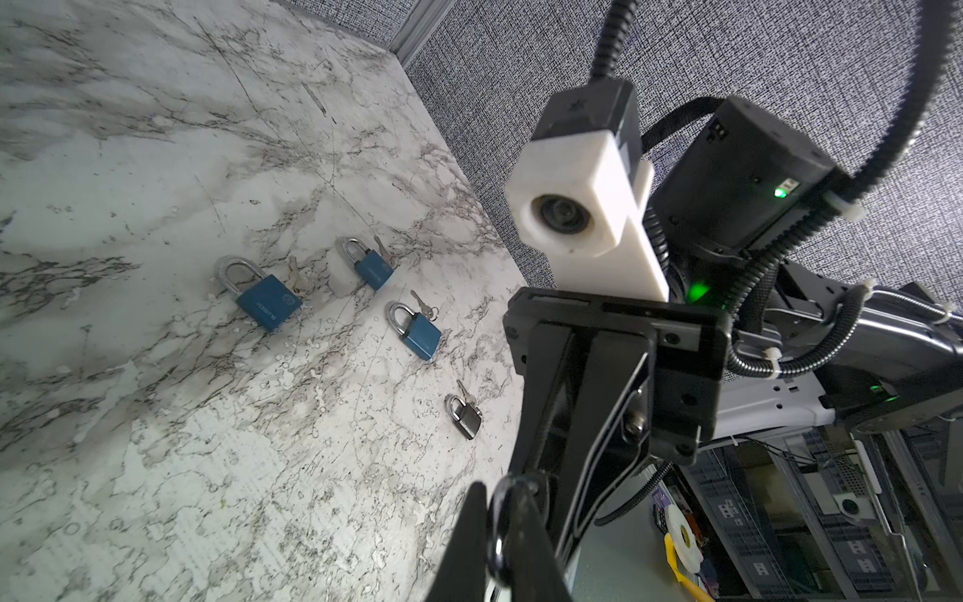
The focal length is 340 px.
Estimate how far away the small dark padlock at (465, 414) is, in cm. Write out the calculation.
Actual size ≈ 5.3 cm
Opposite edges: (451, 395), (477, 431)
Apparent size = √((477 − 451)² + (431 − 395)²) = 44 px
Distance from the camera = focal length × actual size / apparent size = 340 × 5.3 / 44 = 41.0 cm
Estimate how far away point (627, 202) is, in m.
0.11
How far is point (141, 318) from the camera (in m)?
0.23
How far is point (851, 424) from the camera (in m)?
0.34
